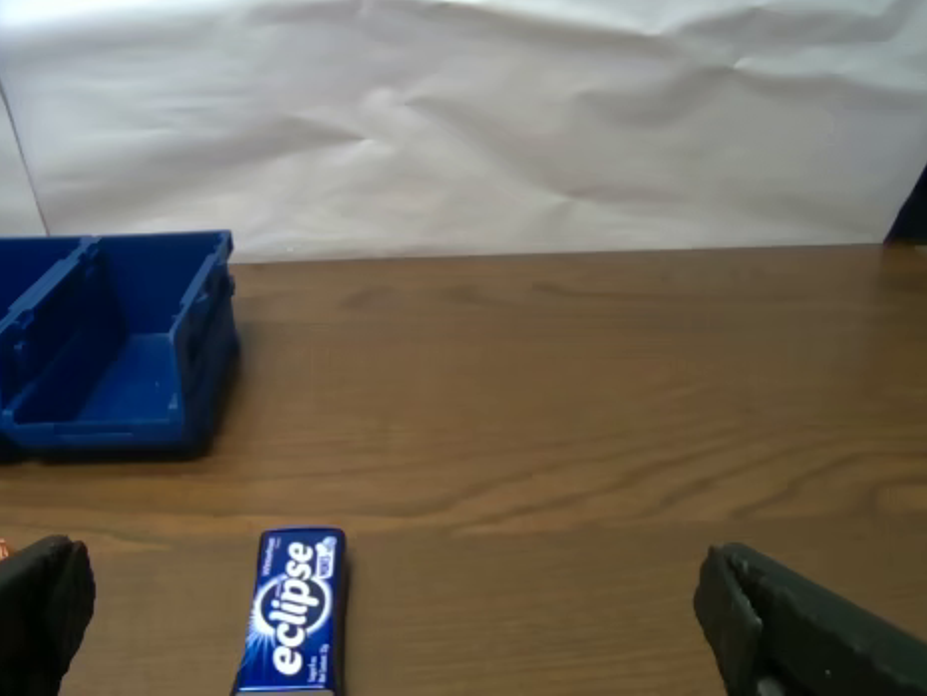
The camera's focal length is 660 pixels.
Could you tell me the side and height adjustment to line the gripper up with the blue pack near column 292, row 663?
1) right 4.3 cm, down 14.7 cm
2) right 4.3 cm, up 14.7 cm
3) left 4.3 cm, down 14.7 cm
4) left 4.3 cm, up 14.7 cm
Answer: 3
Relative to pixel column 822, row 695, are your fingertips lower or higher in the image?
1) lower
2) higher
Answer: 2
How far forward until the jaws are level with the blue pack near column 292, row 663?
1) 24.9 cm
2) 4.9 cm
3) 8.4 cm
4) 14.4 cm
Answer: 3
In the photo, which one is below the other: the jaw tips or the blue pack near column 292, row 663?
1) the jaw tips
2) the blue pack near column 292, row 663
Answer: 2
